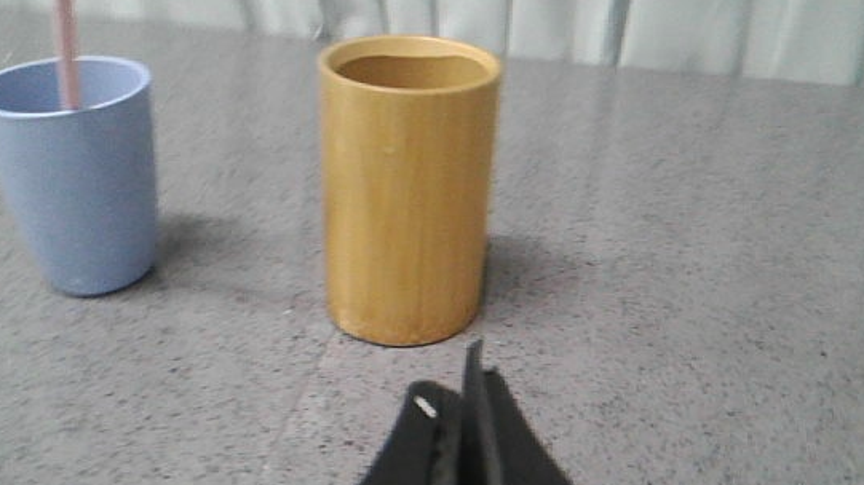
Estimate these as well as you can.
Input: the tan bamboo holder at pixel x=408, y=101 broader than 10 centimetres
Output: No.
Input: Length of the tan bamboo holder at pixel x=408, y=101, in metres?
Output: 0.149 metres.
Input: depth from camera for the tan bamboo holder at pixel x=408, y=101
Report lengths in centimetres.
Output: 31.7 centimetres.
